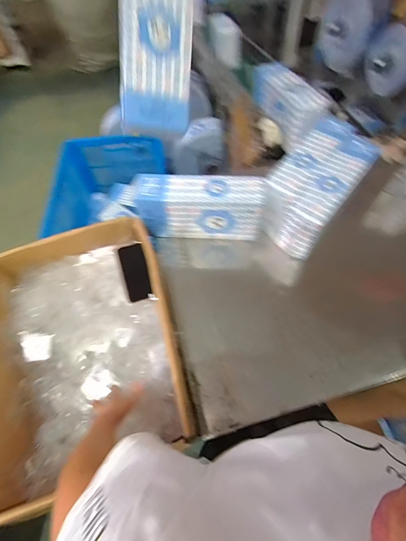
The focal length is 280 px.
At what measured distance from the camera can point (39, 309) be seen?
0.680m

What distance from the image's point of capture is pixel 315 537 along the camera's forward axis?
0.160 m

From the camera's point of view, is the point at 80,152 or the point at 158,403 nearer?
the point at 158,403

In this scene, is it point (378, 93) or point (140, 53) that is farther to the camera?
point (378, 93)

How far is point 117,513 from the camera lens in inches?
7.17

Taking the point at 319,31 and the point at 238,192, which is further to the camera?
the point at 319,31

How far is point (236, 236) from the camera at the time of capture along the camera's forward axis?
2.530 ft

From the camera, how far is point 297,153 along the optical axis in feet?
2.363

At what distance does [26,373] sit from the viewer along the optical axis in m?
0.661

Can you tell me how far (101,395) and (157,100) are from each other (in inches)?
28.65

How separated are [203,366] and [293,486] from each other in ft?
1.416

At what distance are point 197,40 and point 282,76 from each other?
903 millimetres

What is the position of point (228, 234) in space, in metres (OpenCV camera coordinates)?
(0.071, -0.099, 0.766)

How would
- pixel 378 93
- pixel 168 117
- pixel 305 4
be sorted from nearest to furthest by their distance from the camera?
1. pixel 168 117
2. pixel 378 93
3. pixel 305 4

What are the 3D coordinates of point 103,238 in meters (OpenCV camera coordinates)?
(-0.272, -0.088, 0.756)

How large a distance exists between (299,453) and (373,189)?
2.902 feet

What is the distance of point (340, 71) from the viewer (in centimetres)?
178.8

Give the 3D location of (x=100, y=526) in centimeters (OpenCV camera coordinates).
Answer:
(-6.7, 16.6, 18.0)

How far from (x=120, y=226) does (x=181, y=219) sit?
16.5 cm

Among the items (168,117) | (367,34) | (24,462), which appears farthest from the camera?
(367,34)

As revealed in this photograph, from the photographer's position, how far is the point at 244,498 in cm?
18.9

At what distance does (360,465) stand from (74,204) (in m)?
1.662

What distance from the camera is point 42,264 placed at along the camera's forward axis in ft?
2.402
